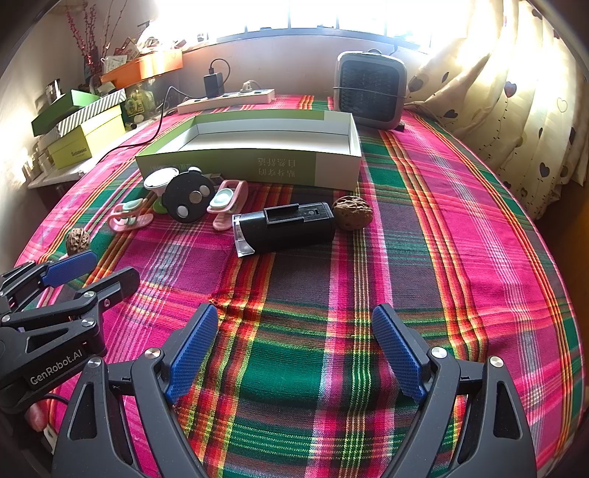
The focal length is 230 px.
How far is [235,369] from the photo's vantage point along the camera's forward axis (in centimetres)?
9.9

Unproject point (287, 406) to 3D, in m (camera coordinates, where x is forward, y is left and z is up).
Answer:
(0.086, 0.002, -0.074)

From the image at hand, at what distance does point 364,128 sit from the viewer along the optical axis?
320 mm

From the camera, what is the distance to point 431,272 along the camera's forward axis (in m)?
0.136

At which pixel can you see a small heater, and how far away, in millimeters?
(372,90), 275 millimeters

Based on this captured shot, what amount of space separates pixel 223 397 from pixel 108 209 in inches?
9.45

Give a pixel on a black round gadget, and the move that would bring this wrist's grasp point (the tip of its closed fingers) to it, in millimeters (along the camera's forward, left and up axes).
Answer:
(188, 200), offset (36, 84, 73)

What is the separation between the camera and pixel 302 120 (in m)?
0.279

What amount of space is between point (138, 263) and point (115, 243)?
5.0cm

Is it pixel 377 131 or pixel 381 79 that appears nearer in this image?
pixel 381 79

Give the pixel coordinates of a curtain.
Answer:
(515, 110)

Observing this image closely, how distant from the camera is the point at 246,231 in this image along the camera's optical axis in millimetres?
137

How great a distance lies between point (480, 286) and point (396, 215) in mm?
92

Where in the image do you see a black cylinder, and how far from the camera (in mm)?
(287, 228), 140 mm

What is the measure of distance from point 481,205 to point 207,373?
0.299 meters

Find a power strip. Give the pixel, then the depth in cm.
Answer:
[226, 99], 44.6 cm

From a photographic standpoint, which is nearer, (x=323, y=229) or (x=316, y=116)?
(x=323, y=229)

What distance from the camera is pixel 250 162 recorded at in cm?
18.7

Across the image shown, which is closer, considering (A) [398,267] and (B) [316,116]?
(A) [398,267]

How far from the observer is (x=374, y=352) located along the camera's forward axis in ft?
0.339

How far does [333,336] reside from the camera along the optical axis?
111mm

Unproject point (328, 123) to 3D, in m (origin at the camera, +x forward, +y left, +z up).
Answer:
(0.276, -0.049, 0.169)
